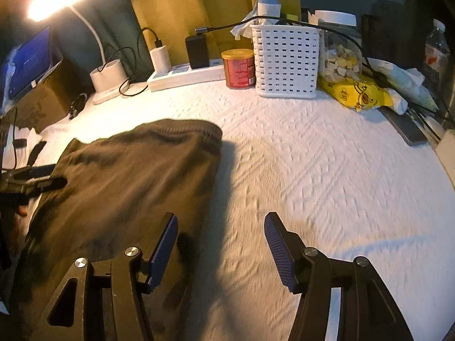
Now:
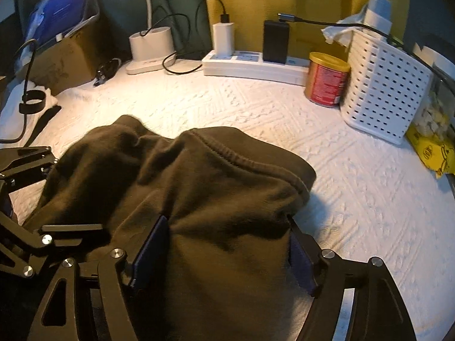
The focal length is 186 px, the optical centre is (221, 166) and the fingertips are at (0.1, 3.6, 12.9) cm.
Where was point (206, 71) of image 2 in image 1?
[152, 88]
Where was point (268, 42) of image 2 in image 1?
[192, 54]
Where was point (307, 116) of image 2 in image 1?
[225, 99]
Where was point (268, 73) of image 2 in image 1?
[197, 77]
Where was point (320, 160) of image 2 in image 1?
[232, 124]
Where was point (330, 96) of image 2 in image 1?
[244, 79]
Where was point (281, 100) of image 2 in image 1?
[206, 94]
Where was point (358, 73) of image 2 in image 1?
[255, 55]
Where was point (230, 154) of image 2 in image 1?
[165, 129]
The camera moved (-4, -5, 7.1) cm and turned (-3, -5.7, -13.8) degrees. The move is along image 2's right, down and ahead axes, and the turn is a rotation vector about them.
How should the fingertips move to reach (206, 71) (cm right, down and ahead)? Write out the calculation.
Same point in image 1: (152, 88)
Lens distortion: too large to triangulate
Depth: about 26.3 cm
Right of the camera: about -2.2 cm
Down from the camera: about -14.9 cm
Offset = (right, down, depth) - fingertips = (-2.2, -14.9, 26.3) - (0.1, 3.6, 12.9) = (-2.3, -18.5, 13.4) cm
Is that point where the fingertips would close? no
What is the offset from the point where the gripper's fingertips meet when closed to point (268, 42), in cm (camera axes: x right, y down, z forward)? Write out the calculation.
Same point in image 1: (192, 54)
Lens distortion: too large to triangulate
Depth: about 21.6 cm
Right of the camera: about 6.9 cm
Down from the camera: about -17.8 cm
Offset = (right, down, depth) - fingertips = (6.9, -17.8, 21.6) - (0.1, 3.6, 12.9) = (6.8, -21.4, 8.7) cm
Is that point where the fingertips would close? no
